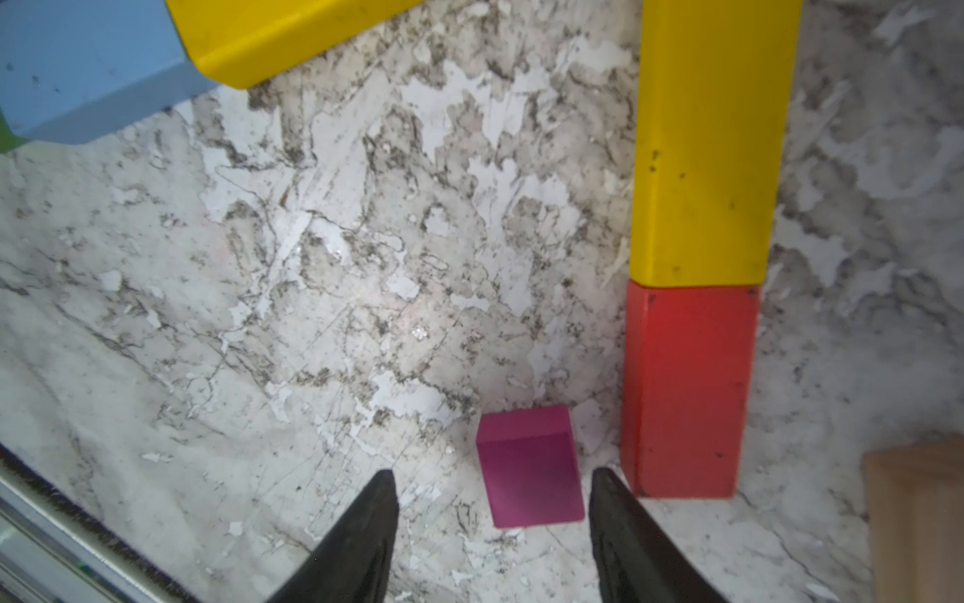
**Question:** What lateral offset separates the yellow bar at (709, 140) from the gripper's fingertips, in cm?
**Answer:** right: 5.2 cm

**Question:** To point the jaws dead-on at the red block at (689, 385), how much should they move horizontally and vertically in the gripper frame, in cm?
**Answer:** right: 5.6 cm and up: 2.6 cm

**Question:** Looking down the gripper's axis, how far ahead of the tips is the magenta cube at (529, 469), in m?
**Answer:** 0.009 m

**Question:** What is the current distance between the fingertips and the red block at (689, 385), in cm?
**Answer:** 6.3 cm

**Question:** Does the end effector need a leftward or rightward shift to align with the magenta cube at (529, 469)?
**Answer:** right

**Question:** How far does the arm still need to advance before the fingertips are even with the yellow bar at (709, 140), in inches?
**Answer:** 1.0 in

